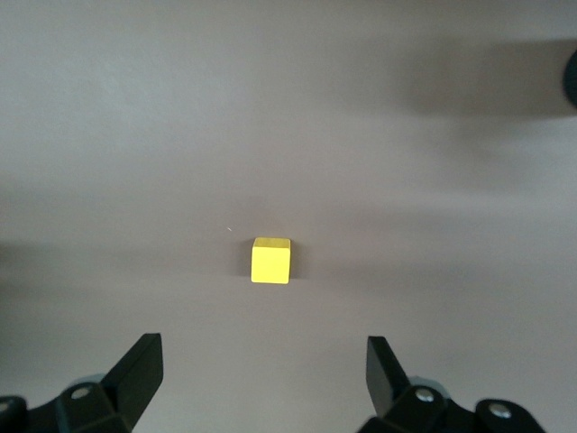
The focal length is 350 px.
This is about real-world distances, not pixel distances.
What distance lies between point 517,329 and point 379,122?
1.246ft

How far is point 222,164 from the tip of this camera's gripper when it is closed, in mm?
351

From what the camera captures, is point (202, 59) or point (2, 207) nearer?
point (202, 59)

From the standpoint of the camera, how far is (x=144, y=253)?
505mm

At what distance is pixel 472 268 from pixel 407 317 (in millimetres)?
120

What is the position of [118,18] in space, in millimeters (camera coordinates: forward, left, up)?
(440, 220, 254)

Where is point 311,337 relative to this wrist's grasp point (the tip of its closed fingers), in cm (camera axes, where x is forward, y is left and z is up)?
(36.9, -4.2, -12.3)

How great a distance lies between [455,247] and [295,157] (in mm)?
264

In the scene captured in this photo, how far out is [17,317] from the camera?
1.733 feet

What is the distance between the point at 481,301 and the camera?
1.698 feet

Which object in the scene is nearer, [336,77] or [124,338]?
[336,77]

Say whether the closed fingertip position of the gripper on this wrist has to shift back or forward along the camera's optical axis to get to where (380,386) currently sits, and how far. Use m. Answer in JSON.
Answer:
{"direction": "back", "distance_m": 0.036}

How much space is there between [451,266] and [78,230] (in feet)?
1.778

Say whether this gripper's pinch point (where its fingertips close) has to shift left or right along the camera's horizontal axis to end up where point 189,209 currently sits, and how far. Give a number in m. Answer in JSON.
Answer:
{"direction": "left", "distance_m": 0.131}

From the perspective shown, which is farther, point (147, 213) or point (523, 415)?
point (147, 213)

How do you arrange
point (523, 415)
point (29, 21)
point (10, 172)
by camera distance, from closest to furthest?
1. point (523, 415)
2. point (29, 21)
3. point (10, 172)

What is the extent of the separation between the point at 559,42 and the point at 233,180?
0.459m

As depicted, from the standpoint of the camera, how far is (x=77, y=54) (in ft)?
1.475

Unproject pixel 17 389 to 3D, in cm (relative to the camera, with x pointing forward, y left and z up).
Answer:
(55.4, 43.7, -27.4)

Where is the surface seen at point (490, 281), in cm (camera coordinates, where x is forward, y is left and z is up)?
(51.1, -29.5, -9.4)

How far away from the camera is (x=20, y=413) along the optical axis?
0.340ft

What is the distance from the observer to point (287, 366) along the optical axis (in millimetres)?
543

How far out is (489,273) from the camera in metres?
0.508

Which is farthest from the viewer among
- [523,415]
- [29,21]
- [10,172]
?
[10,172]

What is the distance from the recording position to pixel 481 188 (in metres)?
0.483

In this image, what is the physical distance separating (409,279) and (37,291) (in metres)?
0.556

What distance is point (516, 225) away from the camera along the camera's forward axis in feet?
1.617
